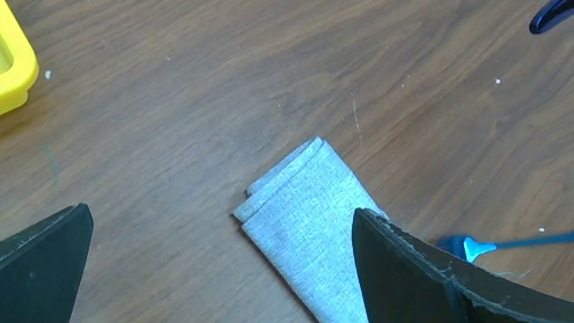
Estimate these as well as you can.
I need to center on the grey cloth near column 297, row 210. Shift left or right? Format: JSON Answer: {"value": "right"}
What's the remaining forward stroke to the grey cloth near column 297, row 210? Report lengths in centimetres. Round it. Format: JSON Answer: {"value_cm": 9}
